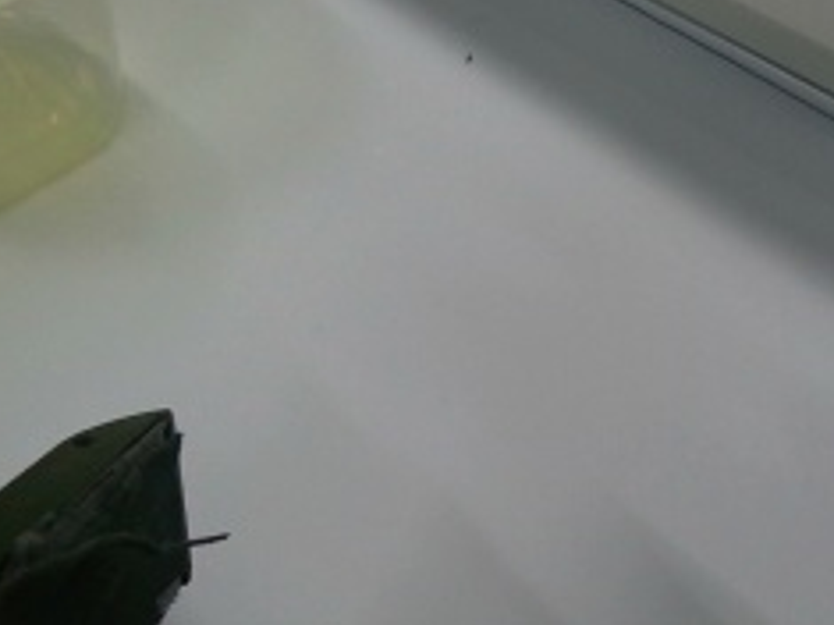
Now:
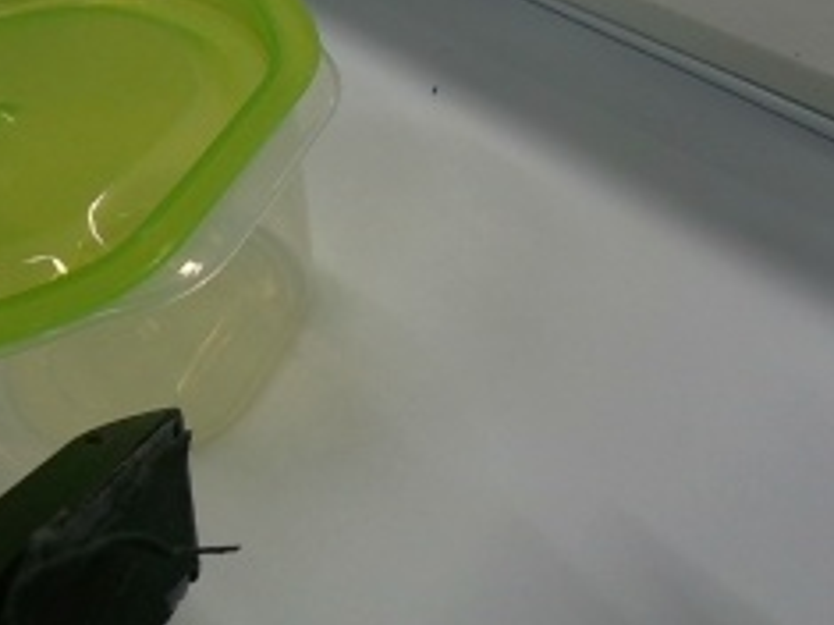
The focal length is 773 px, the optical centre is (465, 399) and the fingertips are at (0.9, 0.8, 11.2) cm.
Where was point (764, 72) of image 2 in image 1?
[810, 66]
